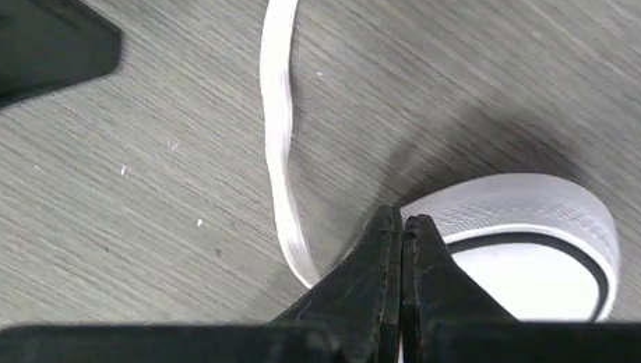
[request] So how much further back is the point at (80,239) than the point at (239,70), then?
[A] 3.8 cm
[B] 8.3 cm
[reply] A
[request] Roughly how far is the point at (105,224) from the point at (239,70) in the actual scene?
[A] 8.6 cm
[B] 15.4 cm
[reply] A
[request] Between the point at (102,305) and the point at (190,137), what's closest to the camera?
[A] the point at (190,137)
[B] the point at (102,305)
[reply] A
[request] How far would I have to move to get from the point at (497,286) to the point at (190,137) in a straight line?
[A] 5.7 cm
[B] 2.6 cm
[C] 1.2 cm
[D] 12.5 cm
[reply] D
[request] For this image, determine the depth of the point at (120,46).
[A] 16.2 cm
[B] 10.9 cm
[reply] A
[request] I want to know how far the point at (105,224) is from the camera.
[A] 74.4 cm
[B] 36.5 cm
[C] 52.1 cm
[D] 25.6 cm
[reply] D
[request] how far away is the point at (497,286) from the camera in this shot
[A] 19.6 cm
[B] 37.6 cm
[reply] A
